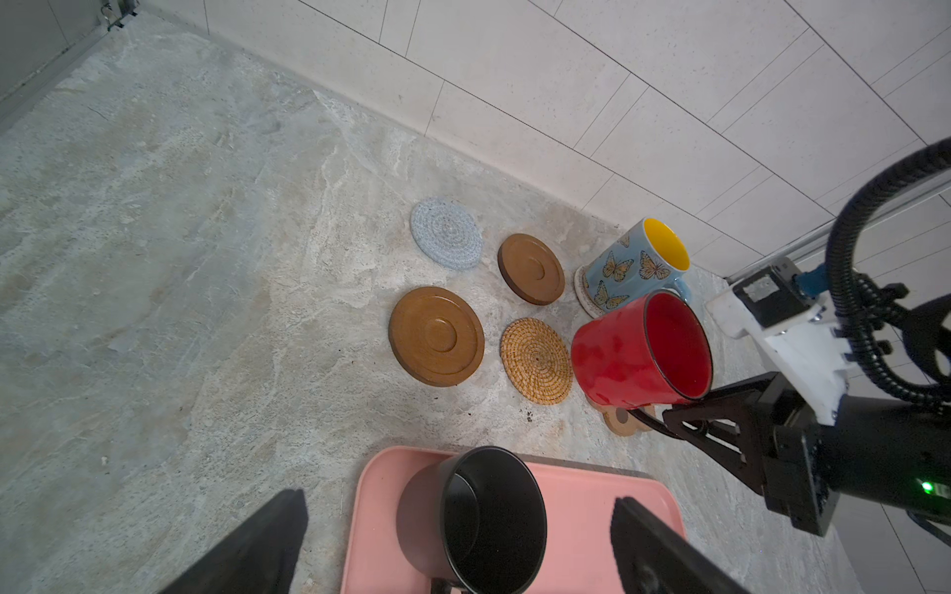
**Hey, is the black cup at 470,514 within 50 cm of your fingertips right now? Yes or no?**
Yes

**Say whether the arm needs to shift left or right to align with the red cup at 642,360.**
To center on the red cup at 642,360, the arm must translate right.

**how much further forward from the fingertips to the red cup at 642,360
Round it.**
The forward offset of the red cup at 642,360 from the gripper's fingertips along the approach axis is 16 cm.

